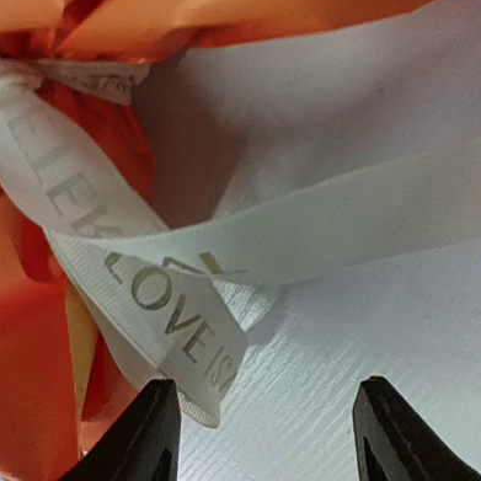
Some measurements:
How far in the gripper's pointing direction does the cream ribbon lie beyond the fingertips in millimetres? Return JSON. -> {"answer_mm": 8}
Please tell me if, in the camera image, the end effector must shift up or down to be aimed at the cream ribbon. Return JSON. -> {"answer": "up"}
Tell me whether the cream ribbon sits left of the fingers. Return JSON. -> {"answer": true}
